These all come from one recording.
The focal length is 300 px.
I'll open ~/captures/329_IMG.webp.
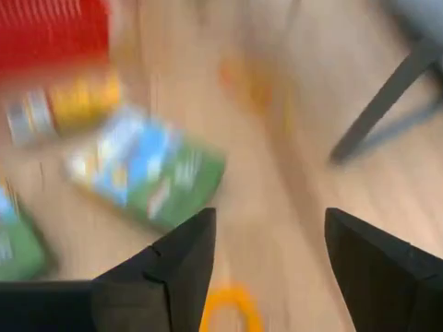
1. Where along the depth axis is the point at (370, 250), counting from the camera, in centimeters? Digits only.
7.4
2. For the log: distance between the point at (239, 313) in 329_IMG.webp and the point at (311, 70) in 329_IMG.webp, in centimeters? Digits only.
27.9
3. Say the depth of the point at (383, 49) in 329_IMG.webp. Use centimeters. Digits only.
40.0
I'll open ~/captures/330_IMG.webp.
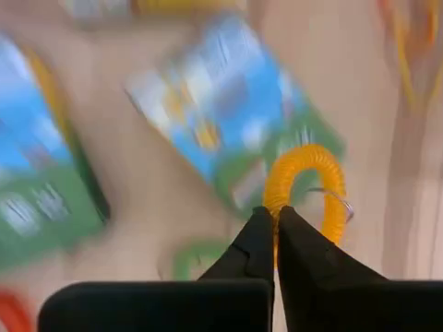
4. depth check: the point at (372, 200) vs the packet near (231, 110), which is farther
point at (372, 200)
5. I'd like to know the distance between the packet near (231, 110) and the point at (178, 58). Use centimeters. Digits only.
4.1
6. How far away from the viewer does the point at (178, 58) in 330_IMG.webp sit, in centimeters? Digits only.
16.7
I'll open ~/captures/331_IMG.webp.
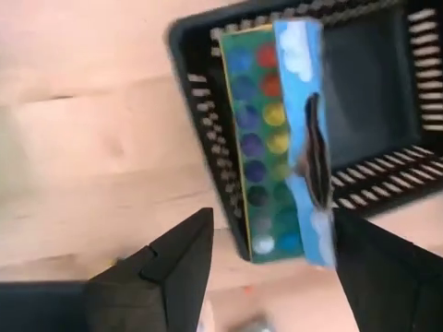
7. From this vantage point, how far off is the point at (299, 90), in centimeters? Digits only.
8.7
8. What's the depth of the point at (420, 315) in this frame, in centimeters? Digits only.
5.8
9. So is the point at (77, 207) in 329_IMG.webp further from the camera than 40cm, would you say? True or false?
false
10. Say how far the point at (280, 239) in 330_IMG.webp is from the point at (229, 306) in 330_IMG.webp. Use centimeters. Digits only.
5.2
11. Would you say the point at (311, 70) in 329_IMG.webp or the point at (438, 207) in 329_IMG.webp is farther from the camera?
point at (311, 70) in 329_IMG.webp
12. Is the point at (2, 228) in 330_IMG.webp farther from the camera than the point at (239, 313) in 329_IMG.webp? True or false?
false
